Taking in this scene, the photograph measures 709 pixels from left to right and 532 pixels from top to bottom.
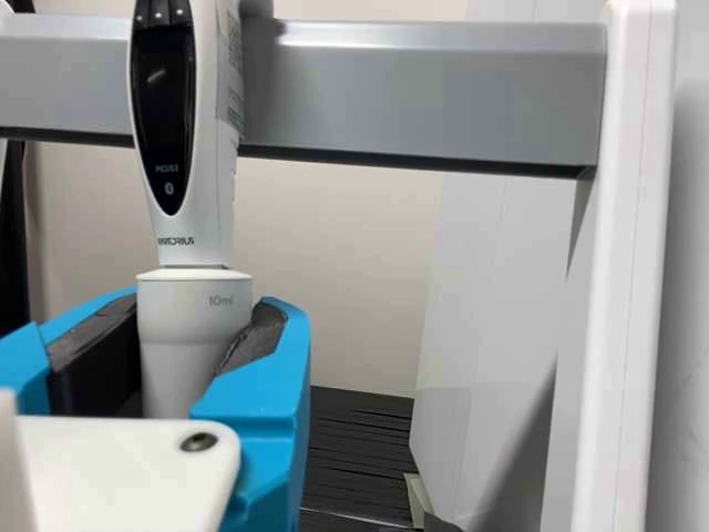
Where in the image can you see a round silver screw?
(199, 441)

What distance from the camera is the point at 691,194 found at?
0.575ft

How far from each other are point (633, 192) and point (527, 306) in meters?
0.132

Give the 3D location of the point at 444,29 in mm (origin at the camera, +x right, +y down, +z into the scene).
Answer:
(32, -84, 173)

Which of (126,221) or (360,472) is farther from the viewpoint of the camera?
(126,221)

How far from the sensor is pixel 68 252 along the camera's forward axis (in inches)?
39.25

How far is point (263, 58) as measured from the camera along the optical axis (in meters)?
0.180

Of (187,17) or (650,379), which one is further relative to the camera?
(650,379)

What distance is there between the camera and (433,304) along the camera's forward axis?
473mm

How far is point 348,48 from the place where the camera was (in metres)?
0.175

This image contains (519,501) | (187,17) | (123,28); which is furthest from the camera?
(519,501)

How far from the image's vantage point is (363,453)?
1.842 ft

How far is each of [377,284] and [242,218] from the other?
0.289 meters

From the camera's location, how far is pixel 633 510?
143mm

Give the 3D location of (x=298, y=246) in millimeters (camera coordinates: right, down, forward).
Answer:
(-106, -39, 917)

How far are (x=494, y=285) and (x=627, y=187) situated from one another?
0.581 ft

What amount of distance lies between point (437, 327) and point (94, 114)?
1.100 feet

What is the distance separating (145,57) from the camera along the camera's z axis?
0.362 feet
